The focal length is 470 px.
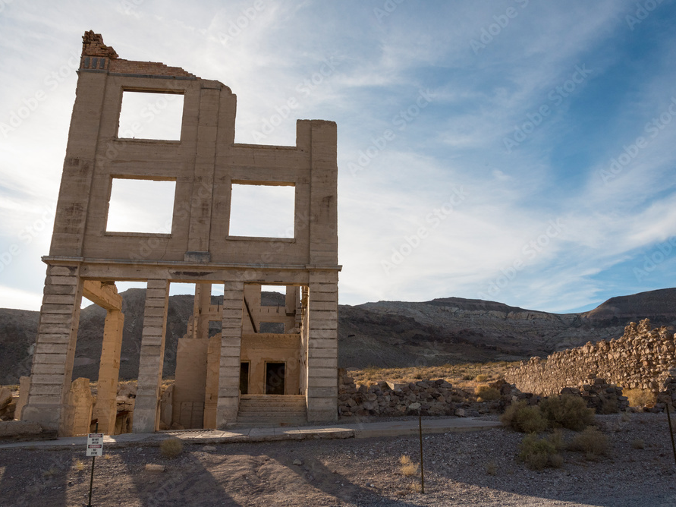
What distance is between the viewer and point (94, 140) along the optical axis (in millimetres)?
15831

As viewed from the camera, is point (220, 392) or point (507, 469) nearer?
point (507, 469)

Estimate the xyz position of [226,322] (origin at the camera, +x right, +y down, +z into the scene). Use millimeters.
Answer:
(-3514, 2186, 14734)

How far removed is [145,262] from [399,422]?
9.14m

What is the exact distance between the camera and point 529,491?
27.2ft

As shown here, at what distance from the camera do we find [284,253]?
51.2 feet

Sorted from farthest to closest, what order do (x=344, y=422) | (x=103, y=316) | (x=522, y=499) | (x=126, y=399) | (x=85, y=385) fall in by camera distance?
(x=103, y=316) → (x=126, y=399) → (x=85, y=385) → (x=344, y=422) → (x=522, y=499)

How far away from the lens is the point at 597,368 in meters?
17.1

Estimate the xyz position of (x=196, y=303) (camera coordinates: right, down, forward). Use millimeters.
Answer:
(-7914, 2829, 26236)

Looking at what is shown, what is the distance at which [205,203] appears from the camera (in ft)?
51.3

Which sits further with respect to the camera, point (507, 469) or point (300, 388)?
point (300, 388)

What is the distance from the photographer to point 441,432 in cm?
1150

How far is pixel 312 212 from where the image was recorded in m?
16.0

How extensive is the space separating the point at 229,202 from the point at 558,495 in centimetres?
1229

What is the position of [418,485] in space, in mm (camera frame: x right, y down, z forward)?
(1488, 4296, 8668)

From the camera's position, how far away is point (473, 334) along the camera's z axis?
241 feet

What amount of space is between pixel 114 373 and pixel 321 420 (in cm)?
896

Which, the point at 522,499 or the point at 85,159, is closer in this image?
the point at 522,499

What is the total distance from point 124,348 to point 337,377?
5144 centimetres

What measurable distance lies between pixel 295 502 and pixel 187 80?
1443 centimetres

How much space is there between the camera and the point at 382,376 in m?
29.1

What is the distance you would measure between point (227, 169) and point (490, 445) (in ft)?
38.2

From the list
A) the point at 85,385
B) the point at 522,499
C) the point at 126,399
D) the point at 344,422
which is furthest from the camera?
the point at 126,399
